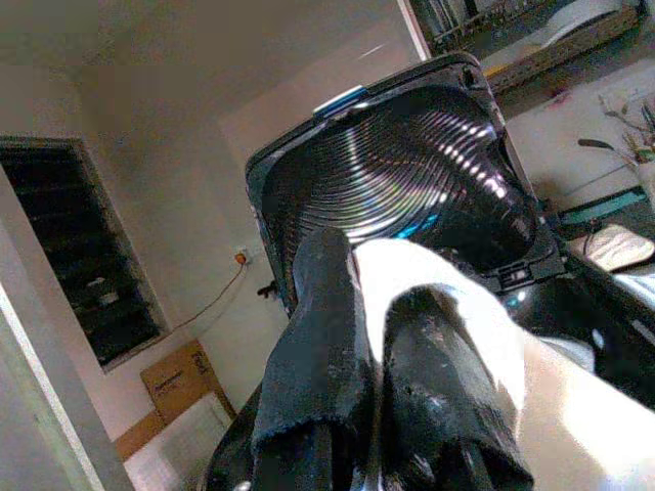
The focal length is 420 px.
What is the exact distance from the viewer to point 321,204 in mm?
820

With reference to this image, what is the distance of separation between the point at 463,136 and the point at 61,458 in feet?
2.81

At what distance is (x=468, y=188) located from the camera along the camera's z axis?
2.256 feet

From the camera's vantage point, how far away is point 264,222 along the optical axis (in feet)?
2.90

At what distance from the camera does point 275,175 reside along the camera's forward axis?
0.86 m

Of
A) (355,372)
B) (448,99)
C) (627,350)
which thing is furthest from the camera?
(448,99)

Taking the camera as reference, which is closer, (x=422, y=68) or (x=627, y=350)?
(x=627, y=350)

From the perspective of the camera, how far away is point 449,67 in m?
0.71

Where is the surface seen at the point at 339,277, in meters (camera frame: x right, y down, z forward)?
(0.002, 0.006, 0.071)

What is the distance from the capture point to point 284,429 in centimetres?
5.4

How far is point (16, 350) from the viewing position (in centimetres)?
67.0

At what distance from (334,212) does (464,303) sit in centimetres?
74.0

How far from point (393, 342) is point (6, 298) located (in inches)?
31.78

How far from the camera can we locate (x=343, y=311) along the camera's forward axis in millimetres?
64

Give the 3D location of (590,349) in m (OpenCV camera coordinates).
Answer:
(0.371, 0.155, 0.583)

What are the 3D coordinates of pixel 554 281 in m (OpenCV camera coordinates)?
(0.351, 0.065, 0.640)

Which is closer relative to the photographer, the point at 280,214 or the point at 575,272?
the point at 575,272

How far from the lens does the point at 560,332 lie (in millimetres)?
621

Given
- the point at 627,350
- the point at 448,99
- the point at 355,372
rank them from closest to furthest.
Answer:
the point at 355,372 → the point at 627,350 → the point at 448,99

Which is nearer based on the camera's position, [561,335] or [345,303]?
[345,303]

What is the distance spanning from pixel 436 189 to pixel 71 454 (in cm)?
75.6

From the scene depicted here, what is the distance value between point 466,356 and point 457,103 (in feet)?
2.35
